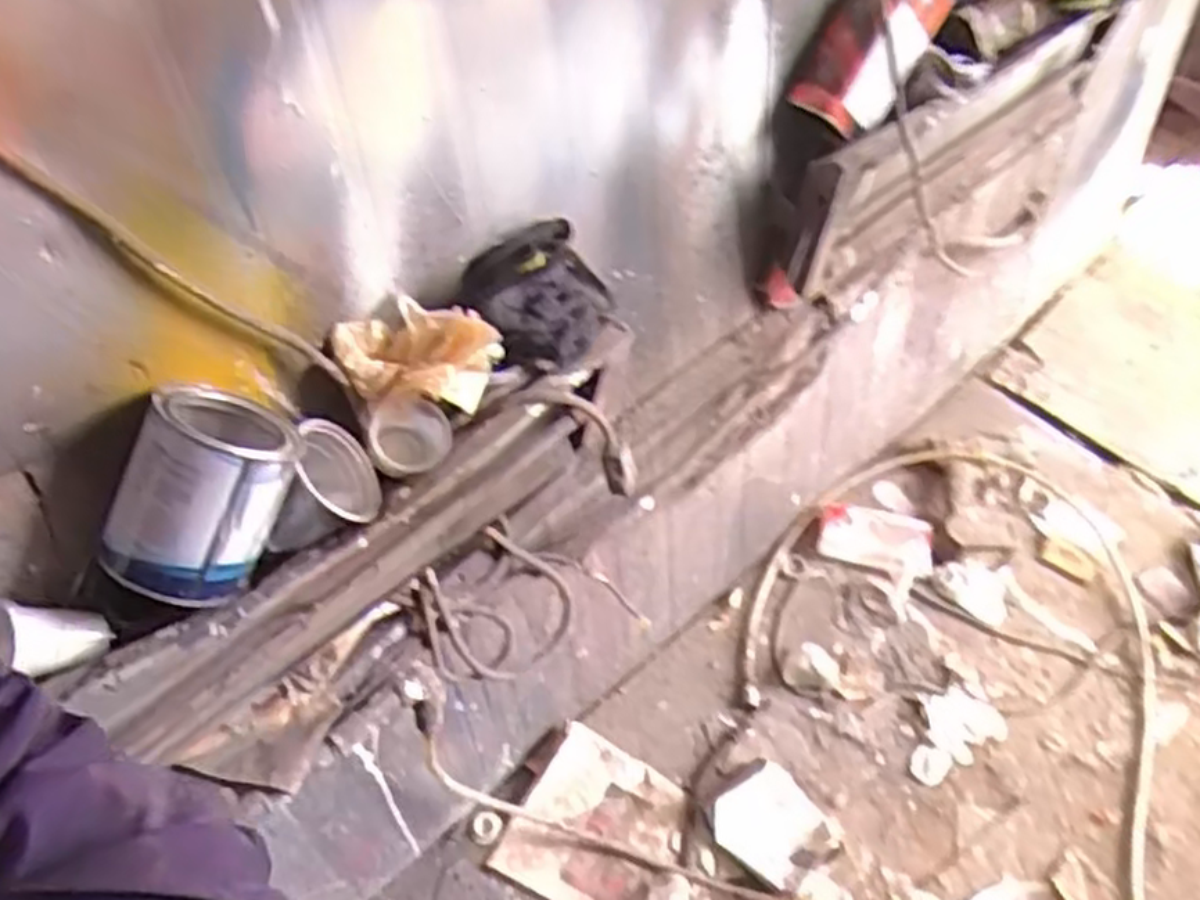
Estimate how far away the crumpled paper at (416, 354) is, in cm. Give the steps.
Edges: (329, 334), (501, 356)
Physical size ≈ 14.6 cm
Size in pixels = √((501 − 329)² + (356 − 334)²) = 173 px
Focal length ≈ 1020 px
Distance from the camera = focal length × physical size ÷ size in pixels = 1020 × 14.6 ÷ 173 = 86.1 cm
